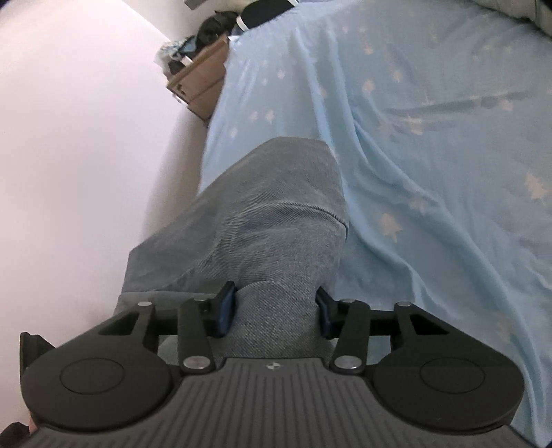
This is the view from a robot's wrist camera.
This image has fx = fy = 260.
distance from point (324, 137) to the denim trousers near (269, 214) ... 256 mm
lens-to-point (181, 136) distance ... 1124 mm
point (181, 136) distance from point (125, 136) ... 330 mm
